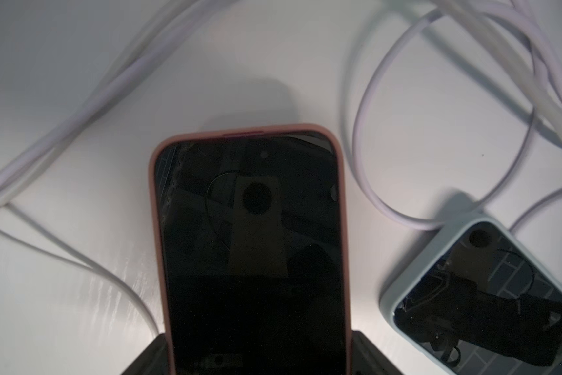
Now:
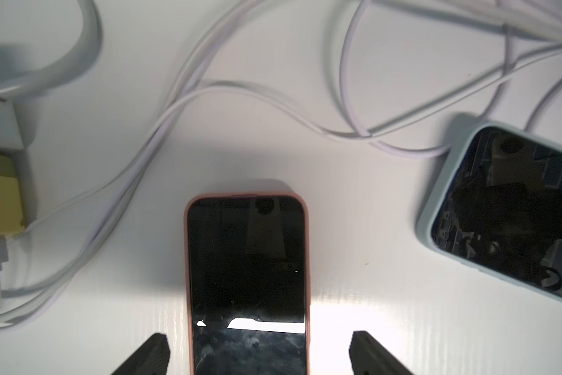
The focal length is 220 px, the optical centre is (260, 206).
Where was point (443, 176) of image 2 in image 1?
[425, 255]
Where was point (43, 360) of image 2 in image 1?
out of view
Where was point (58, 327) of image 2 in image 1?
out of view
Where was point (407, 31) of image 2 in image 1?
[441, 81]
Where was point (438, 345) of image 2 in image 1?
out of view
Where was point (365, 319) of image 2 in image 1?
out of view
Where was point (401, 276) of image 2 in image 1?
hidden
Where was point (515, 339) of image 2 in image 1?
out of view
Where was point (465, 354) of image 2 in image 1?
out of view
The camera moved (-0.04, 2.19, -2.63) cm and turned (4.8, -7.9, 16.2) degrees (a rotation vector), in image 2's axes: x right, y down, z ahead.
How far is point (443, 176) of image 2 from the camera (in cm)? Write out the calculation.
Match in image 1: (425, 255)
Lens distortion: small
With the camera's turn undone = (425, 255) rotated by (-4.8, 7.9, -16.2) degrees = (492, 222)
Disparity in x = 492 − 443 = 49 px
Pixels from centre = 492 − 260 = 232 px
Depth = (focal length × move right − pixels from centre × move ahead) ÷ disparity = (220 × (-0.04) − 232 × (-2.63)) ÷ 49 = (-8.8 − (-610.16)) ÷ 49 = 601.36 ÷ 49 = 12.3 cm
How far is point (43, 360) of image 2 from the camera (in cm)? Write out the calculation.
Match in image 1: out of view, so can't triangulate
Depth by eye ≈ 14.0 cm
